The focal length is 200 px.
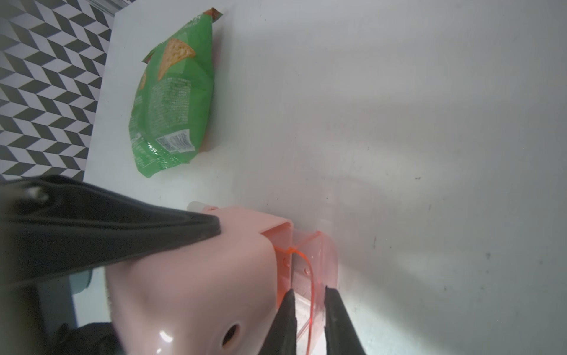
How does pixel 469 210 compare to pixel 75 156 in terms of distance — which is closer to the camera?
pixel 469 210

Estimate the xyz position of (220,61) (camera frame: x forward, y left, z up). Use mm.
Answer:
(205, 76, 118)

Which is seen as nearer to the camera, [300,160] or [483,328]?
[483,328]

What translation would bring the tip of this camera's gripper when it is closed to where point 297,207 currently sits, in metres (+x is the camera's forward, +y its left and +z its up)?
(0.046, 0.003, 0.035)

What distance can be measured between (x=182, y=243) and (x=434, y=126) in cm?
13.5

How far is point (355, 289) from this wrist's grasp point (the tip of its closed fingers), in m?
0.037

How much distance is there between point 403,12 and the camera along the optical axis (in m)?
0.118

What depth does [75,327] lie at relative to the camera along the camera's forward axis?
11.7 cm

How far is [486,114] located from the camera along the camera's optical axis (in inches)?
3.69

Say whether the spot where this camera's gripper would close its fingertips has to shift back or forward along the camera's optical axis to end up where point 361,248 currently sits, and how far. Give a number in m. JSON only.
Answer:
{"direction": "forward", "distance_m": 0.021}

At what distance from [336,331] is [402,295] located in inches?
2.20

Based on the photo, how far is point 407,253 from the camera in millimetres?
103

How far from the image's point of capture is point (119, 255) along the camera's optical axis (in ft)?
0.244

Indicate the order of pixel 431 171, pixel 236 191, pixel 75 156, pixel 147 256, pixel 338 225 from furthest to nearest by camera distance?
pixel 75 156 → pixel 236 191 → pixel 338 225 → pixel 431 171 → pixel 147 256

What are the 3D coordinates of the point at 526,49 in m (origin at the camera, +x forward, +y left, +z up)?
(0.089, -0.105, 0.057)

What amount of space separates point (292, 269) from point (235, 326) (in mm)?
59

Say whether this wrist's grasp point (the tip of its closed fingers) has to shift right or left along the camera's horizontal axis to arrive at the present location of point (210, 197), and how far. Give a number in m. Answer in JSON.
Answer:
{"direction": "left", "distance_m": 0.085}

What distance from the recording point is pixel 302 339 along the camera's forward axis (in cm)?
12.6

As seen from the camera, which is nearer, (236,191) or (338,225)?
(338,225)

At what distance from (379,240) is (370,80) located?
91 millimetres

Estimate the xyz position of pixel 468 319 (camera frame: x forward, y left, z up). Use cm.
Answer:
(8.9, -7.8, -5.7)

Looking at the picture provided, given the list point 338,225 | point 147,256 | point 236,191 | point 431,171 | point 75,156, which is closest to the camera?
point 147,256

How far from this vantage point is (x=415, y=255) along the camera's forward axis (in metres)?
0.101

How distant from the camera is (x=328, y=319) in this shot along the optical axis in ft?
0.240

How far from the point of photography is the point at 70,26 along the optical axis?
407 mm

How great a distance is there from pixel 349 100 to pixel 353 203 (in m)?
0.063

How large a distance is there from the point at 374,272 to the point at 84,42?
66.6 cm
